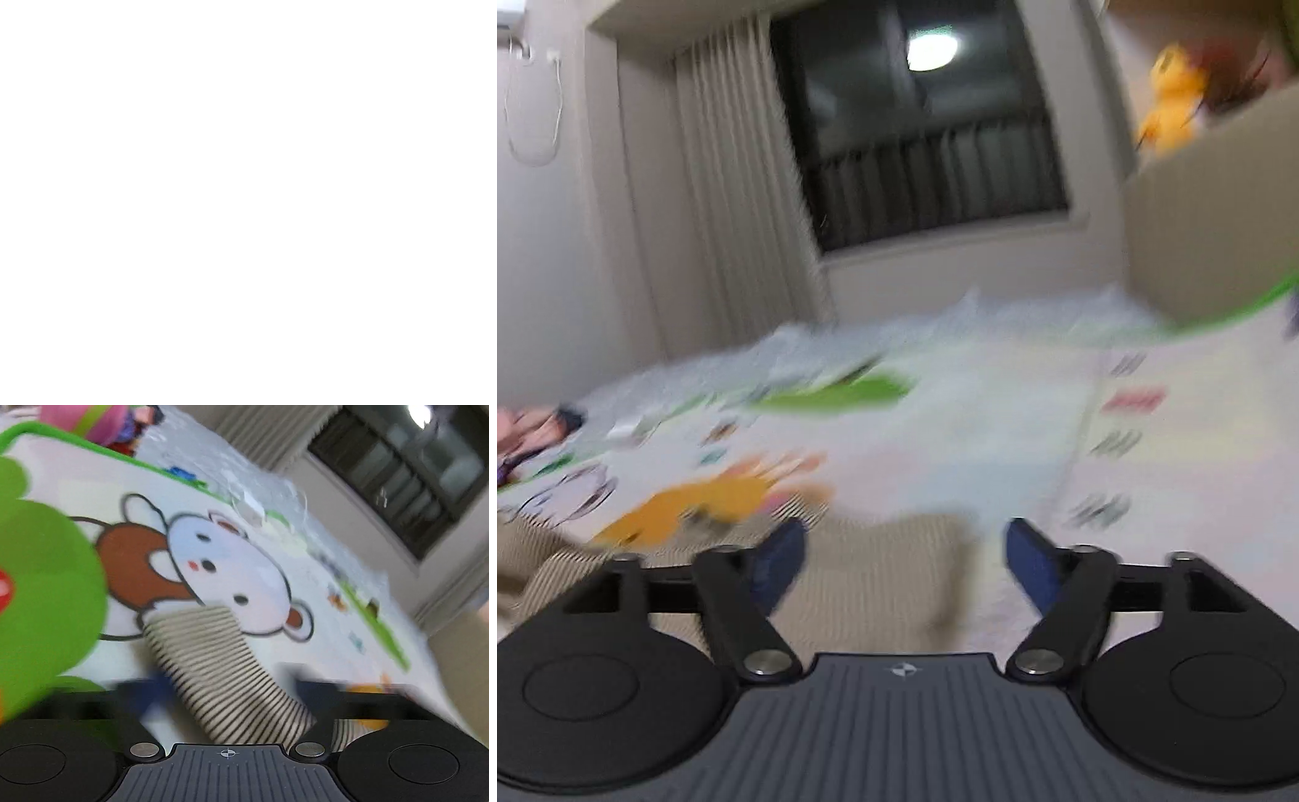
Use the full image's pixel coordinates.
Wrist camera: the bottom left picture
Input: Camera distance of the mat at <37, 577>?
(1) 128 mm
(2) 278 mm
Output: 1
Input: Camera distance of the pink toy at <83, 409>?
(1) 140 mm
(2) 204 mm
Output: 2
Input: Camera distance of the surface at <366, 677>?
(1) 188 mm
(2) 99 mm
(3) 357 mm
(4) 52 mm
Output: 3
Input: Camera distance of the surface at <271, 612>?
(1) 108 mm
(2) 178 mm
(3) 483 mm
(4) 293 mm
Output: 4
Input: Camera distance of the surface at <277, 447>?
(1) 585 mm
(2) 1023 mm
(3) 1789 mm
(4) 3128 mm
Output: 3
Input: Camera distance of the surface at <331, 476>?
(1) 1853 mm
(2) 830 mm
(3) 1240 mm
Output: 1
